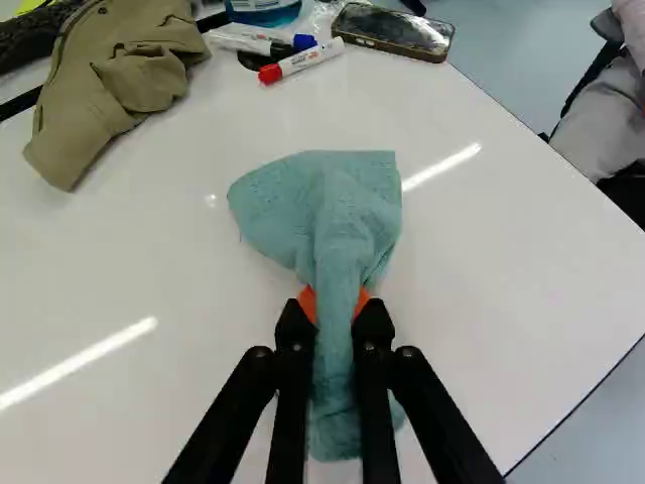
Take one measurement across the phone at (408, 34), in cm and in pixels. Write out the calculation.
Actual size ≈ 16.2 cm
Edge pixels: (335, 18), (450, 44)
Apparent size = sqrt((450 - 335)^2 + (44 - 18)^2) = 118 px
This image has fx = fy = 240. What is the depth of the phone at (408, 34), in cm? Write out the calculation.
Depth = focal length * actual size / apparent size = 240 * 16.2 / 118 = 32.9 cm
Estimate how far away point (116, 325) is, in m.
0.201
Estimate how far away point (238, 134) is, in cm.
27.5
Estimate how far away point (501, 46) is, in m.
1.560
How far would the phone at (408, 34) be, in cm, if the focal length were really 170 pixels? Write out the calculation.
Depth = focal length * actual size / apparent size = 170 * 16.2 / 118 = 23.3 cm
